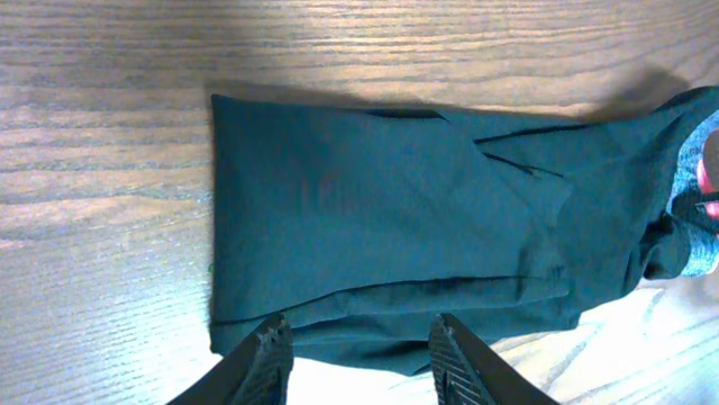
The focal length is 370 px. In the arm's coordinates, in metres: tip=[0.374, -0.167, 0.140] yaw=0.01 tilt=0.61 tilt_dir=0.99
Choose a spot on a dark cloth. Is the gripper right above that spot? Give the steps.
Dark cloth: pixel (402, 215)
Spot straight below the gripper: (276, 264)
Error right in the image ≈ 0.085 m
Error up in the image ≈ 0.032 m
Image right, in the arm's axes = (cos(yaw), sin(yaw)) = (cos(0.01), sin(0.01)) = (1.000, 0.010)
Image up, in the arm's axes = (-sin(yaw), cos(yaw)) = (-0.010, 1.000)
Move = error right × image right + error up × image up = 0.085 × (1.000, 0.010) + 0.032 × (-0.010, 1.000) = (0.085, 0.033) m
New position = tip + move = (0.374, -0.167) + (0.085, 0.033) = (0.459, -0.134) m
Distance to move = √(0.085² + 0.033²) = 0.091 m
Lined up (within 0.02 m)? 0.091 ≥ 0.02, so no
